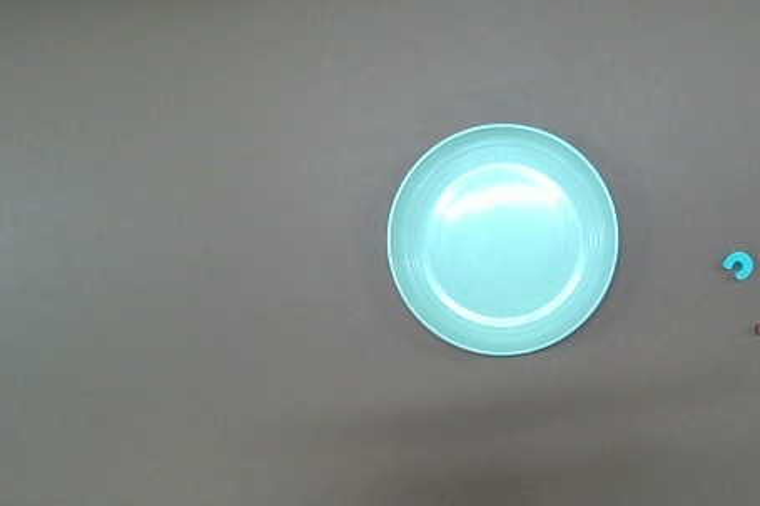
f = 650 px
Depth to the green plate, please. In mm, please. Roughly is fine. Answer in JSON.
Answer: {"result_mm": 570}
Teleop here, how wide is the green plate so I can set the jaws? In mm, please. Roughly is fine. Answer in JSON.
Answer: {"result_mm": 196}
